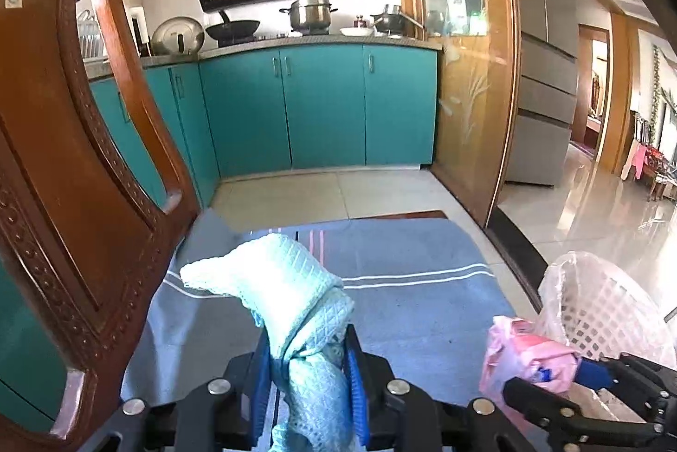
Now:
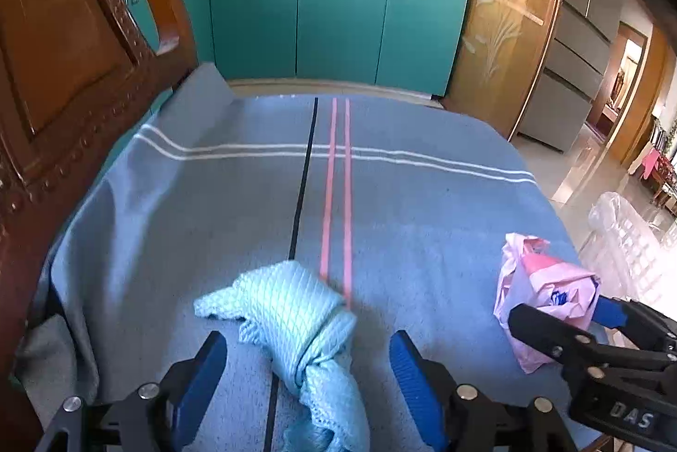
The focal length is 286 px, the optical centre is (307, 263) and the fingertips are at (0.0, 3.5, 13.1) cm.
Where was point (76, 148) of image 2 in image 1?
[127, 310]
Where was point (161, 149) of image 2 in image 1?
[181, 290]
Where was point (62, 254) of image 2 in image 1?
[125, 377]
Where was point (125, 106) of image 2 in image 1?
[152, 268]
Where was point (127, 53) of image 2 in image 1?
[145, 223]
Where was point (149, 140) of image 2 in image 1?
[171, 283]
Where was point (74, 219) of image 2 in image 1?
[133, 356]
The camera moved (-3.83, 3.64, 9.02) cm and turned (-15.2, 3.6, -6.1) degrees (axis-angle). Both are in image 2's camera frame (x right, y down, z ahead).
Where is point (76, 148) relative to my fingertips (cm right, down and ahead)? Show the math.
Same point in image 1: (127, 310)
Lens distortion: too large to triangulate
Estimated depth ≈ 11.9 cm
Right of the camera ≈ -13.9 cm
Down from the camera ≈ -6.9 cm
From the fingertips = (right, down, depth) - fingertips = (-13.9, -6.9, 11.9) - (0.0, 3.5, 13.1) = (-13.9, -10.4, -1.2) cm
Would closing now pinch that exact spot? no
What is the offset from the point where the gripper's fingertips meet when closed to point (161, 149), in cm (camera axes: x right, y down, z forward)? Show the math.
Same point in image 1: (181, 290)
Lens distortion: too large to triangulate
Estimated depth ≈ 22.6 cm
Right of the camera ≈ -13.6 cm
Down from the camera ≈ -10.6 cm
From the fingertips = (right, down, depth) - fingertips = (-13.6, -10.6, 22.6) - (0.0, 3.5, 13.1) = (-13.6, -14.1, 9.5) cm
Would closing now pinch that exact spot? no
